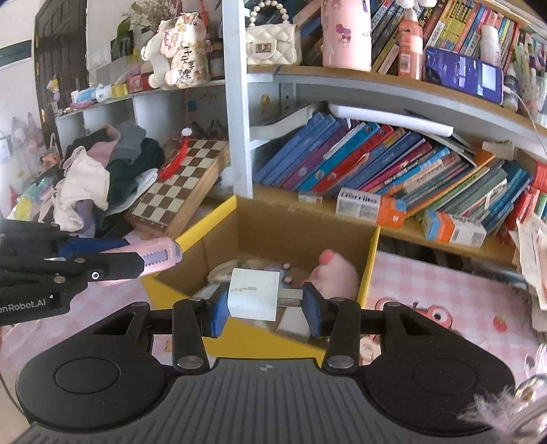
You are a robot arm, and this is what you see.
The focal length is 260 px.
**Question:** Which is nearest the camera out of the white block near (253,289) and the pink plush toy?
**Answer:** white block

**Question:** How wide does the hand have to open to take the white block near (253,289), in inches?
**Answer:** 1.0

